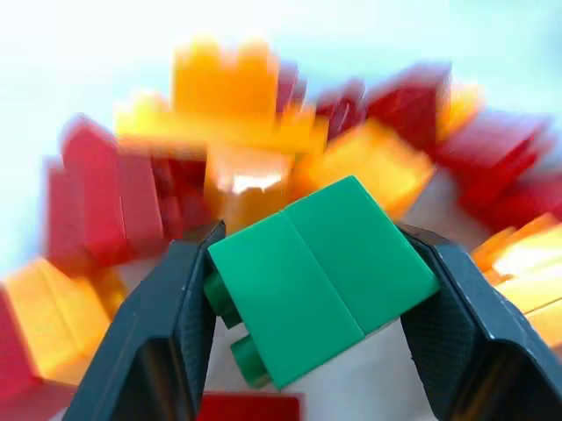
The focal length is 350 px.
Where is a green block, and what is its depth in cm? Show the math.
Pixel: (378, 272)
Edge pixels: (323, 189), (404, 312)
Span in pixels = √((404 - 323)² + (312 - 189)²) = 147 px
Actual span ≈ 3.3 cm
Depth = focal length × actual span / span in pixels = 350 × 3.3 / 147 = 7.9 cm
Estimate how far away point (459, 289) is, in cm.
6.6
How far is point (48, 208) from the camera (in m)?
0.11
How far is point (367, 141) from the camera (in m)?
0.13
